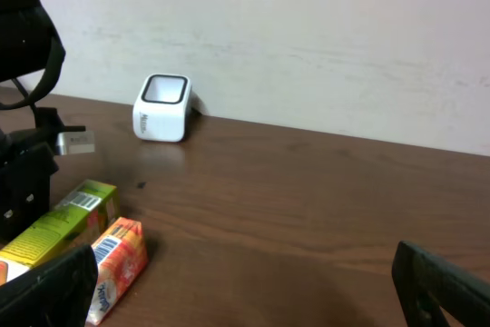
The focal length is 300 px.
Sliding the orange plastic-wrapped packet at (119,246) straight sideways out of the frame, which way is the shorter trip, right or left?
=> Left
After mirroring the image top-to-bottom, is the white scanner at (161,110) on the left or right side?
=> Left
To crop the orange plastic-wrapped packet at (119,246) out of the photo while keeping the white scanner at (161,110), which edge should you trim from: bottom or top?
=> Bottom
Which side edge, left or right, would the white scanner at (161,110) leave the frame through if it took the shortest horizontal path out?
=> Left
To bring the orange plastic-wrapped packet at (119,246) and the gripper together by moving only the gripper, which way should it go in the camera view: right or left?
=> Left
